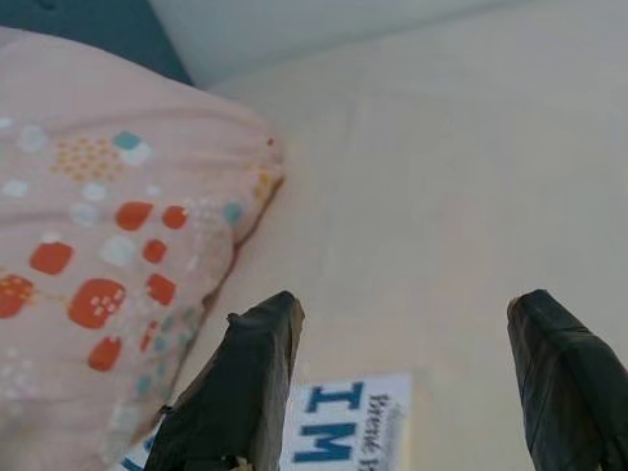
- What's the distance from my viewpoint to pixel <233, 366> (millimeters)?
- 76 millimeters
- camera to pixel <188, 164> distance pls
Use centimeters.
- 53.1 centimeters
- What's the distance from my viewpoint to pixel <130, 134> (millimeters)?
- 516 millimeters
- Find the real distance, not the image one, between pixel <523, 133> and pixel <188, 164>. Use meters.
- 0.333 meters
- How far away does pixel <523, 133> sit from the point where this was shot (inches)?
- 19.9 inches
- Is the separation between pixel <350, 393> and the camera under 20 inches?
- yes
